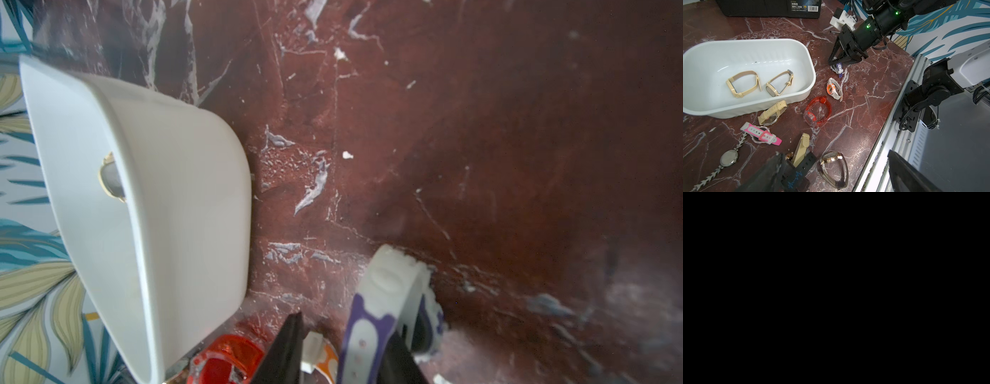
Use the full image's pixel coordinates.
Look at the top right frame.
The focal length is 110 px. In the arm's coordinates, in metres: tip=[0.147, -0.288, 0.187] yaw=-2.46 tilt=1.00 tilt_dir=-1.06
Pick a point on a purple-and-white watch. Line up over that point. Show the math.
Purple-and-white watch: at (838, 69)
Spot straight below the gripper: (818, 158)
Gap right in the image ≈ 0.049 m
Gap up in the image ≈ 0.238 m
Image right, in the arm's axes = (cos(yaw), sin(yaw)) = (cos(-2.46), sin(-2.46)) = (-0.777, -0.630)
Image up, in the arm's axes = (-sin(yaw), cos(yaw)) = (0.630, -0.777)
Move = gap right × image right + gap up × image up = 0.049 × (-0.777, -0.630) + 0.238 × (0.630, -0.777) = (0.112, -0.216) m
Goal = tip + move = (0.147, -0.288) + (0.112, -0.216) = (0.259, -0.504) m
Length of the move = √(0.112² + (-0.216)²) = 0.243 m
Already lined up (within 0.02 m)? 0.243 ≥ 0.02, so no
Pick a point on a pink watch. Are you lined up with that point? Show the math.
Pink watch: at (761, 134)
Spot straight below the gripper: (818, 158)
Gap right in the image ≈ -0.113 m
Gap up in the image ≈ 0.036 m
Image right, in the arm's axes = (cos(yaw), sin(yaw)) = (cos(-2.46), sin(-2.46)) = (-0.777, -0.630)
Image up, in the arm's axes = (-sin(yaw), cos(yaw)) = (0.630, -0.777)
Move = gap right × image right + gap up × image up = -0.113 × (-0.777, -0.630) + 0.036 × (0.630, -0.777) = (0.110, 0.043) m
Goal = tip + move = (0.147, -0.288) + (0.110, 0.043) = (0.257, -0.245) m
Length of the move = √(0.110² + 0.043²) = 0.118 m
Lined up (within 0.02 m)? 0.118 ≥ 0.02, so no
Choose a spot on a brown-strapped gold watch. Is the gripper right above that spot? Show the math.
Brown-strapped gold watch: at (834, 166)
Spot straight below the gripper: (818, 158)
Gap right in the image ≈ 0.044 m
Gap up in the image ≈ -0.015 m
Image right, in the arm's axes = (cos(yaw), sin(yaw)) = (cos(-2.46), sin(-2.46)) = (-0.777, -0.630)
Image up, in the arm's axes = (-sin(yaw), cos(yaw)) = (0.630, -0.777)
Move = gap right × image right + gap up × image up = 0.044 × (-0.777, -0.630) + (-0.015) × (0.630, -0.777) = (-0.044, -0.016) m
Goal = tip + move = (0.147, -0.288) + (-0.044, -0.016) = (0.103, -0.304) m
Length of the move = √((-0.044)² + (-0.016)²) = 0.047 m
Lined up (within 0.02 m)? 0.047 ≥ 0.02, so no
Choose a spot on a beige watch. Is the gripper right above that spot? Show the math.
Beige watch: at (772, 114)
Spot straight below the gripper: (818, 158)
Gap right in the image ≈ -0.103 m
Gap up in the image ≈ 0.077 m
Image right, in the arm's axes = (cos(yaw), sin(yaw)) = (cos(-2.46), sin(-2.46)) = (-0.777, -0.630)
Image up, in the arm's axes = (-sin(yaw), cos(yaw)) = (0.630, -0.777)
Move = gap right × image right + gap up × image up = -0.103 × (-0.777, -0.630) + 0.077 × (0.630, -0.777) = (0.129, 0.005) m
Goal = tip + move = (0.147, -0.288) + (0.129, 0.005) = (0.276, -0.283) m
Length of the move = √(0.129² + 0.005²) = 0.129 m
Lined up (within 0.02 m)? 0.129 ≥ 0.02, so no
